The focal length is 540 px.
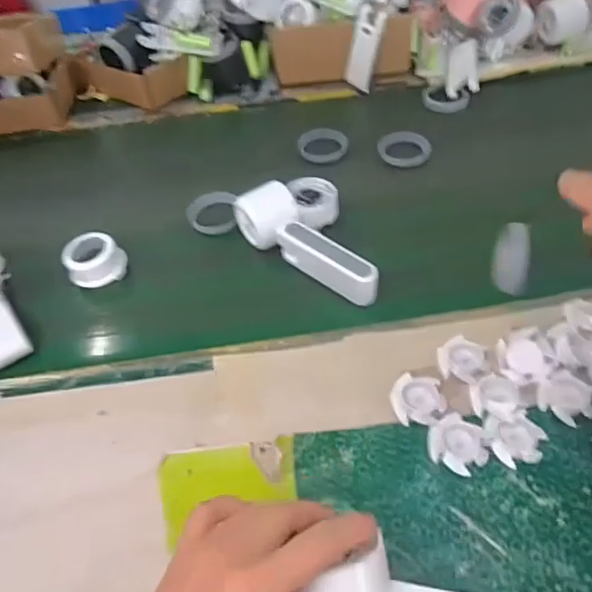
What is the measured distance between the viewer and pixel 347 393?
429 millimetres

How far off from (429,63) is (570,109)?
0.655 ft

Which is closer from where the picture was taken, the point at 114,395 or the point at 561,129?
the point at 114,395

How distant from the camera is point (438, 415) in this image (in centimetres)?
40.0

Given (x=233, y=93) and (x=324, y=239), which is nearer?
(x=324, y=239)

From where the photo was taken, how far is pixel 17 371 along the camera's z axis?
0.49m

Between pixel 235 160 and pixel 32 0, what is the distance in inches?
87.22

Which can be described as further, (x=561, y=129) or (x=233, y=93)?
(x=233, y=93)

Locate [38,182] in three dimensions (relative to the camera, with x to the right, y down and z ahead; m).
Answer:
(-0.332, -0.147, 0.704)

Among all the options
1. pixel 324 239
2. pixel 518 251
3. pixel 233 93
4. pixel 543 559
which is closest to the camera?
pixel 543 559

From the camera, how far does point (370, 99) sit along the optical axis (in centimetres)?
73.1

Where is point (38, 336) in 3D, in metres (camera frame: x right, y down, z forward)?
(-0.234, 0.037, 0.505)

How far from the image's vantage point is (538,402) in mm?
406

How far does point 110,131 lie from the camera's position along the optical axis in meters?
0.72

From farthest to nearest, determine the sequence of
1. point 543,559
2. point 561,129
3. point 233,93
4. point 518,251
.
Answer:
point 233,93 > point 561,129 > point 518,251 > point 543,559

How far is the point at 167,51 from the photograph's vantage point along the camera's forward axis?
0.72 meters

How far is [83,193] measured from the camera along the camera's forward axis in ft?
2.38

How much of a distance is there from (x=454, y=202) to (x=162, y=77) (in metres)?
0.42

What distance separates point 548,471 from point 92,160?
2.090 feet

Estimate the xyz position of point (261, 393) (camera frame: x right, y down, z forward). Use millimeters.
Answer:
(-27, 76, 434)

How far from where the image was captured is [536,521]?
359 mm

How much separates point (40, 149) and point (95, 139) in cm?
6.8

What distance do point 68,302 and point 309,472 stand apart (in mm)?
298
